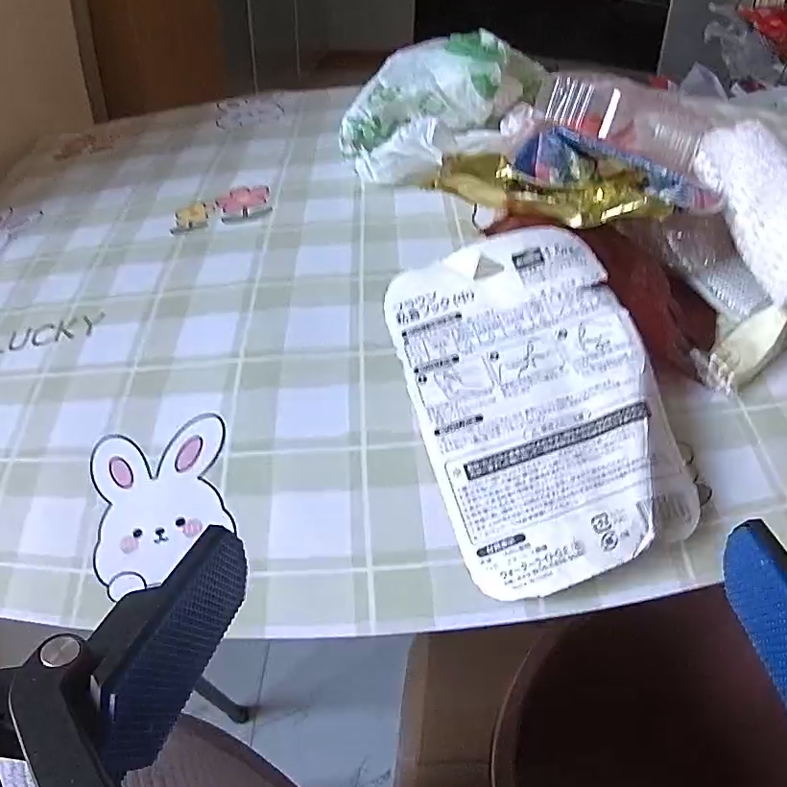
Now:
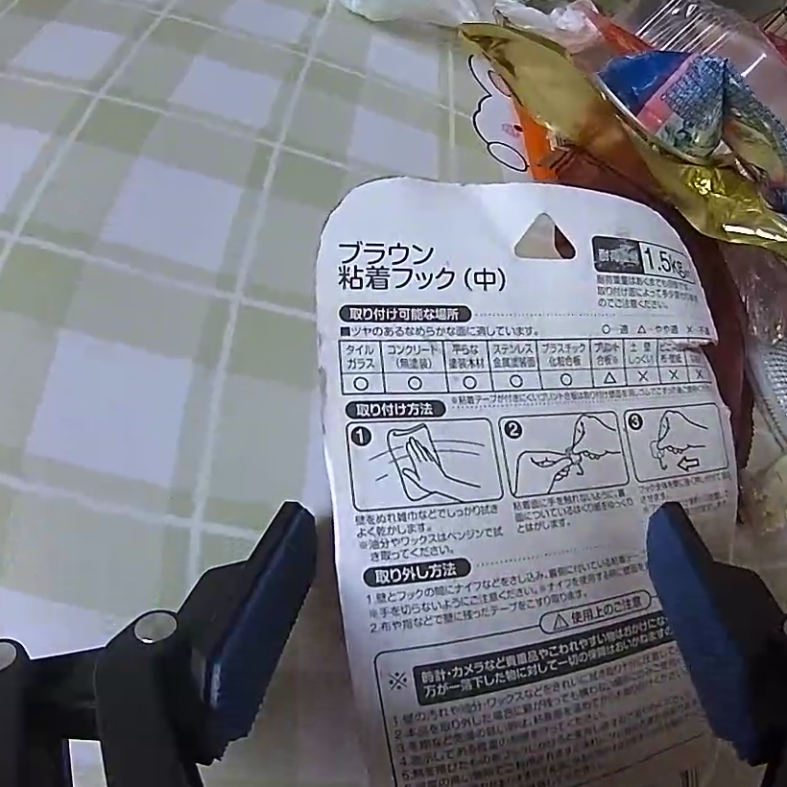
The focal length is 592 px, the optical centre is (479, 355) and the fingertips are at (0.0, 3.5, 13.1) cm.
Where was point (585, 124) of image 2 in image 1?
[507, 199]
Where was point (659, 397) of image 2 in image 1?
[574, 318]
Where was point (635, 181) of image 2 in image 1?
[542, 215]
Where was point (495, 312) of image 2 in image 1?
[473, 309]
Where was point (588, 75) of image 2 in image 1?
[502, 170]
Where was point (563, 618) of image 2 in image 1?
[536, 430]
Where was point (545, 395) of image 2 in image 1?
[508, 336]
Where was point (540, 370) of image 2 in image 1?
[503, 327]
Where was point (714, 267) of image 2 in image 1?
[610, 240]
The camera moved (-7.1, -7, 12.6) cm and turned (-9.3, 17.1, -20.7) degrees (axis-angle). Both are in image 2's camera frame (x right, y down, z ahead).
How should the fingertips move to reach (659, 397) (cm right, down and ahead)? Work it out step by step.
Same point in image 1: (574, 318)
Lens distortion: small
Corrected for the turn = (574, 318) rotated by (9.3, -17.1, 20.7) degrees = (424, 226)
Disparity in x = 424 - 659 = -235 px
Pixels from centre = 424 - 479 = -55 px
Depth = (focal length · move right - pixels from centre · move ahead) / disparity = (592 · (-7.1) - (-55) · 12.6) / (-235) = (-4203.2 - (-693)) / (-235) = -3510.2 / (-235) = 14.9 cm
Right of the camera ≈ 4.7 cm
Down from the camera ≈ 1.1 cm
From the fingertips = (right, down, depth) - fingertips = (4.7, 1.1, 14.9) - (0.0, 3.5, 13.1) = (4.7, -2.4, 1.8) cm
Is that point where the fingertips would close? no
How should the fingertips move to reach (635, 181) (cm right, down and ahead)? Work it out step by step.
Same point in image 1: (542, 215)
Lens distortion: small
Corrected for the turn = (542, 215) rotated by (9.3, -17.1, 20.7) degrees = (432, 111)
Disparity in x = 432 - 635 = -203 px
Pixels from centre = 432 - 479 = -47 px
Depth = (focal length · move right - pixels from centre · move ahead) / disparity = (592 · (-7.1) - (-47) · 12.6) / (-203) = (-4203.2 - (-592.2)) / (-203) = -3611 / (-203) = 17.8 cm
Right of the camera ≈ 5.0 cm
Down from the camera ≈ -5.5 cm
From the fingertips = (right, down, depth) - fingertips = (5.0, -5.5, 17.8) - (0.0, 3.5, 13.1) = (5.0, -9.0, 4.7) cm
Is that point where the fingertips would close? no
